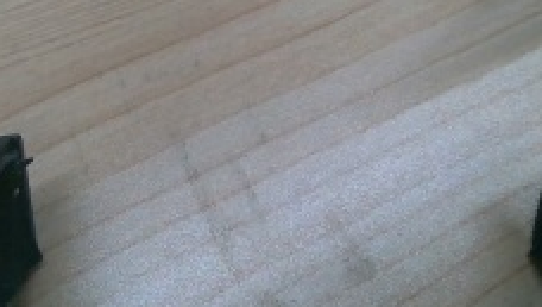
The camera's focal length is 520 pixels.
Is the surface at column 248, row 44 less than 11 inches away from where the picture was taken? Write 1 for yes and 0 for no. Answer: 1
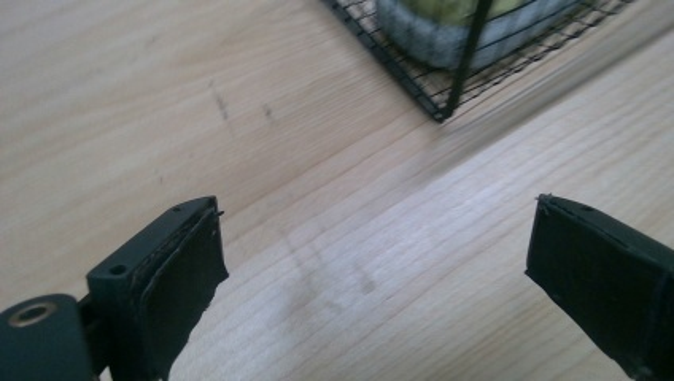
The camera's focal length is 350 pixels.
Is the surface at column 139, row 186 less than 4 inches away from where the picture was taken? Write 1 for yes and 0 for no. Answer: 0
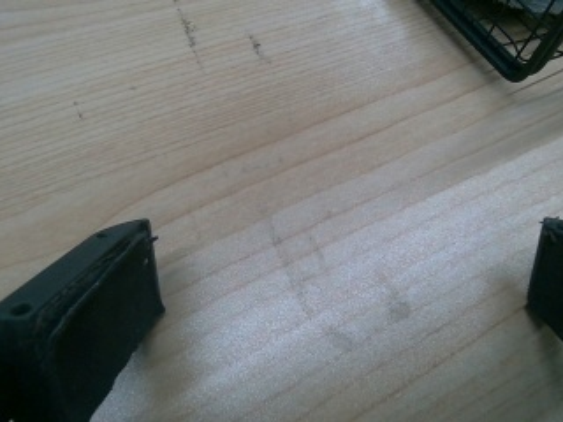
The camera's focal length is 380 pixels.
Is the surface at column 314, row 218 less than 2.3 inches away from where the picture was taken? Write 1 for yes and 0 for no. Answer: 0
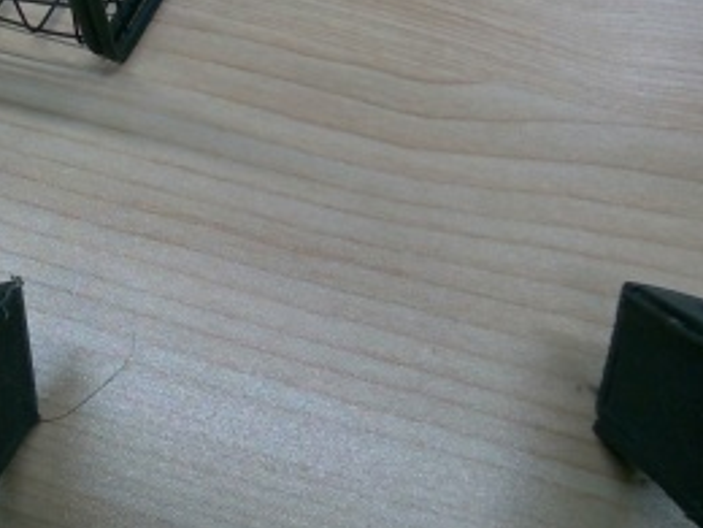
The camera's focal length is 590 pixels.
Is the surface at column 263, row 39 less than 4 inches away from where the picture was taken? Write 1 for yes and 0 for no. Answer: 0
